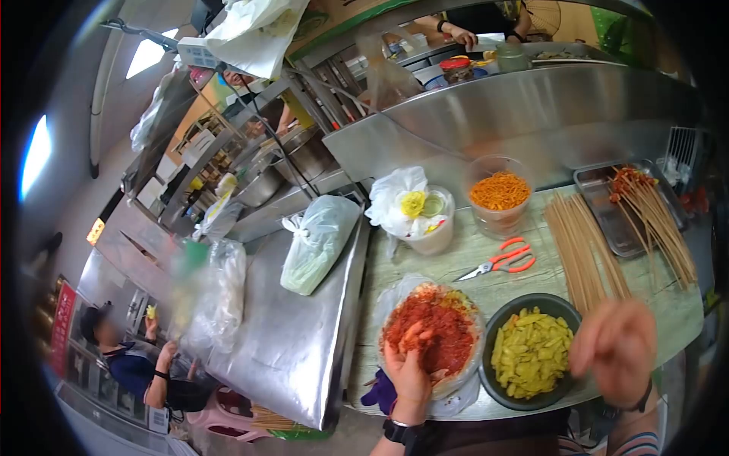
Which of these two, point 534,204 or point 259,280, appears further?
point 259,280

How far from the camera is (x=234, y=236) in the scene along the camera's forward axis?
0.918m

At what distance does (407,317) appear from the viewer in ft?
1.545

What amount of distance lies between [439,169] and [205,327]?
0.830m

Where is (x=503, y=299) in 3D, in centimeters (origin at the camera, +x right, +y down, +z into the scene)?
(27.7, 12.5, 44.0)

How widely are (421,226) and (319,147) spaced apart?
0.365 m

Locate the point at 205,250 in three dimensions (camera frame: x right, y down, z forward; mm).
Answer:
(-810, 45, 896)

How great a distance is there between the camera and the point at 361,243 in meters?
0.638

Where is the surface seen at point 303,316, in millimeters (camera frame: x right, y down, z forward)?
(-172, 178, 519)

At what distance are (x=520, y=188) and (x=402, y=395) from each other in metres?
0.477

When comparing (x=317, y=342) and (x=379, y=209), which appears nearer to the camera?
(x=317, y=342)

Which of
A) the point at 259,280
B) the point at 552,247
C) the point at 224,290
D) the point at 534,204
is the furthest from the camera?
the point at 259,280

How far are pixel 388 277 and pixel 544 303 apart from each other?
39.8 centimetres

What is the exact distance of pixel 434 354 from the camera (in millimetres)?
421

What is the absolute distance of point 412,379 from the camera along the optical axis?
32.4cm

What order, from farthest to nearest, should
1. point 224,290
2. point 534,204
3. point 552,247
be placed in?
point 224,290, point 534,204, point 552,247

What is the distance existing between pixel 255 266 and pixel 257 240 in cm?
11.6

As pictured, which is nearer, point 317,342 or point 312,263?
point 317,342

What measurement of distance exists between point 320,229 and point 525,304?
0.465 metres

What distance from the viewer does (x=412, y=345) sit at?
354 mm

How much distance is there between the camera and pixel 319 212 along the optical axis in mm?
554

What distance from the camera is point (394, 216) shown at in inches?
21.02

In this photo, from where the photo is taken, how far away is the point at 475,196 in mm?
502
